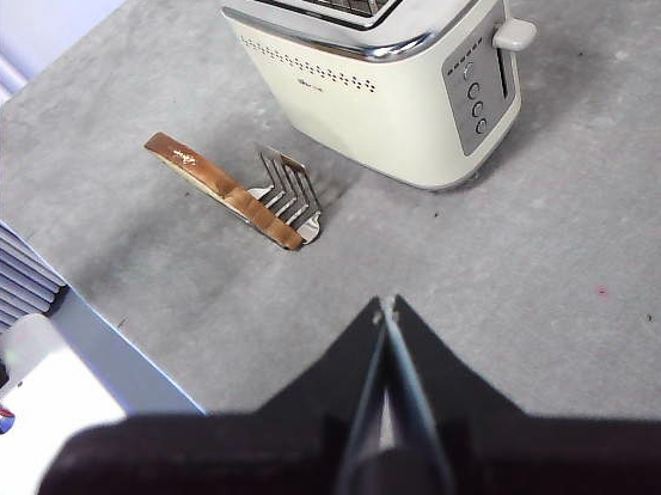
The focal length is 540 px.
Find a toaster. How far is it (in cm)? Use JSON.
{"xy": [378, 77], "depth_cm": 39.3}
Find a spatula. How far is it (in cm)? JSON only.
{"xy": [288, 202], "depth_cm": 55.8}
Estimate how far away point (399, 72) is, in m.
0.383
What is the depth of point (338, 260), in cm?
50.3
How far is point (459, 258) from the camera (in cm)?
46.7
